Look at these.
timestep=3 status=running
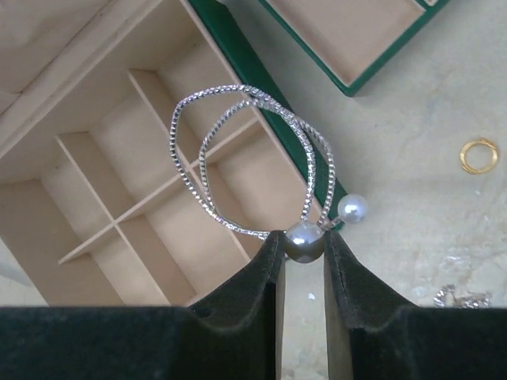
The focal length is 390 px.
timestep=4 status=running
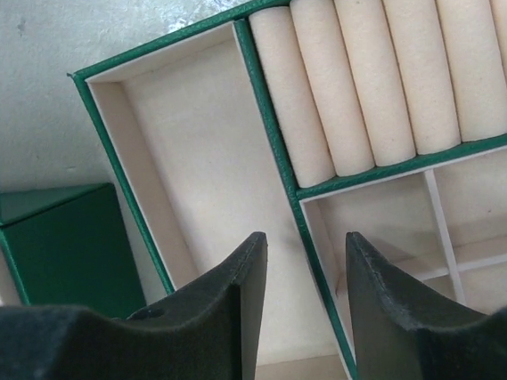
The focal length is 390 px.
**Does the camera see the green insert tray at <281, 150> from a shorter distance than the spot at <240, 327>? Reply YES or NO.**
NO.

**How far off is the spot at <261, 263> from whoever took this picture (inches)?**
5.0 inches.

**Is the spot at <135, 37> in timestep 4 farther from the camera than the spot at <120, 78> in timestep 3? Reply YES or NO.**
NO.

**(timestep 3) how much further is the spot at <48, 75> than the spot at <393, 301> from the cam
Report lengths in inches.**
7.7 inches.

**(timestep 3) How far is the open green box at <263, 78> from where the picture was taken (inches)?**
10.3 inches.

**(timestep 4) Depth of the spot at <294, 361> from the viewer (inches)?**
7.3 inches.

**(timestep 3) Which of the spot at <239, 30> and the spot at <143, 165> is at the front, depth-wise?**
The spot at <239, 30>.

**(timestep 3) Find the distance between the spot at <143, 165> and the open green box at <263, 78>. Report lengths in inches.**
4.9 inches.

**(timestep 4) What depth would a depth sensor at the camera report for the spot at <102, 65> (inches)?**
5.9 inches.

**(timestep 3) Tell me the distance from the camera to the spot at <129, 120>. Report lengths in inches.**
12.6 inches.

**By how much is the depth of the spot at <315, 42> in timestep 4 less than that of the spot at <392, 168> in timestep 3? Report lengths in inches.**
5.0 inches.

